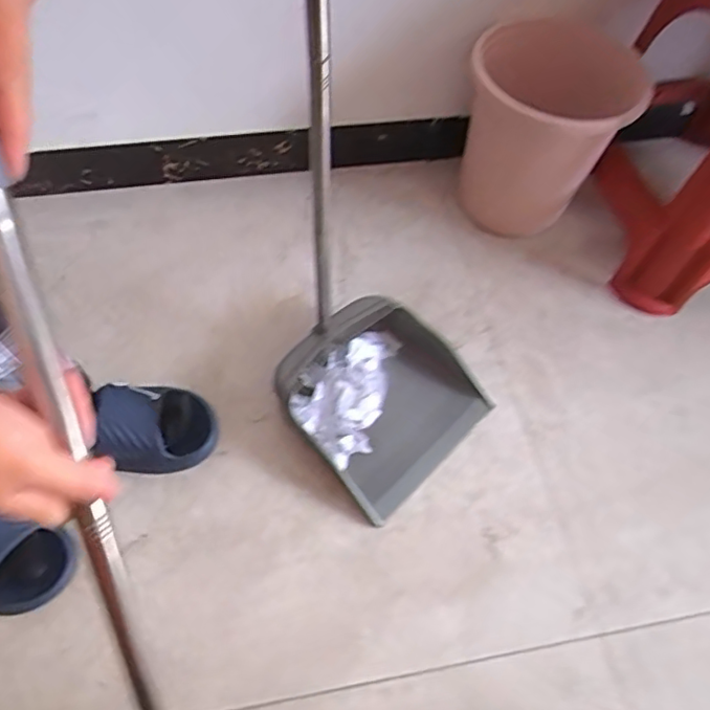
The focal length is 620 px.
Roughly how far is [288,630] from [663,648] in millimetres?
429

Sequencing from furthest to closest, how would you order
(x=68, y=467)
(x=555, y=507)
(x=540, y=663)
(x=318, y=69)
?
(x=555, y=507) > (x=540, y=663) > (x=318, y=69) > (x=68, y=467)

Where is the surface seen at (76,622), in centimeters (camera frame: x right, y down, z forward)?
(-31.5, 30.1, 70.1)

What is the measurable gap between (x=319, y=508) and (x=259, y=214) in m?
0.495

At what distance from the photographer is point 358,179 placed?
3.548 ft

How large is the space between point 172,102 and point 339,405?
55.8 centimetres

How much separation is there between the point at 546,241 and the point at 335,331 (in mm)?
431

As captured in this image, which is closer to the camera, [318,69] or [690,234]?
[318,69]

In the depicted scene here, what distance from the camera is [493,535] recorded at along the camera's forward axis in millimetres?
778

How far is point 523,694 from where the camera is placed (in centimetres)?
70.1

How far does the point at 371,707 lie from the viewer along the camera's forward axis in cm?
68.8

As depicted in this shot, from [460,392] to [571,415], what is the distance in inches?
6.15

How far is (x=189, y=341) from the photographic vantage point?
0.940 m

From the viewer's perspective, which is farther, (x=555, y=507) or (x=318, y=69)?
(x=555, y=507)

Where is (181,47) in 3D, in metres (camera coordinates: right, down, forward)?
(-0.263, -0.465, 0.898)

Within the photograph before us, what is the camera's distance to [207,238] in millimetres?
1008

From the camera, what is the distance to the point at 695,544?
0.793m

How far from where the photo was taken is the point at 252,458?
815mm

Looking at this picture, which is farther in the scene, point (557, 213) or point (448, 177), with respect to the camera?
point (448, 177)

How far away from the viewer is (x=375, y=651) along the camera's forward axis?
0.716 metres

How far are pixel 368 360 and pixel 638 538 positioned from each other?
408mm

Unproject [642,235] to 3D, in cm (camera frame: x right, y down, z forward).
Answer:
(42.2, -17.7, 91.3)

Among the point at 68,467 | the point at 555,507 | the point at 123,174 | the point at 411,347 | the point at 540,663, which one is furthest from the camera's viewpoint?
the point at 123,174
